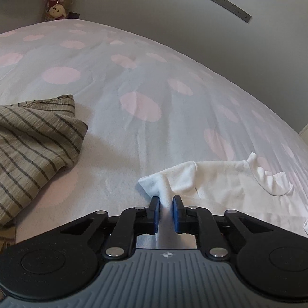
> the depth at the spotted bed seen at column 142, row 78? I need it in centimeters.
35
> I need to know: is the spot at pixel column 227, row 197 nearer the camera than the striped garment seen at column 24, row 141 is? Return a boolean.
false
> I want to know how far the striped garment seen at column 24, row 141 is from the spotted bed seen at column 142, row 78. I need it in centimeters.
28
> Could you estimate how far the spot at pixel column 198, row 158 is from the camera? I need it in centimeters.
25
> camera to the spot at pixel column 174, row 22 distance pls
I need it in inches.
48
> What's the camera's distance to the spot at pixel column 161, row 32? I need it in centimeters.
131
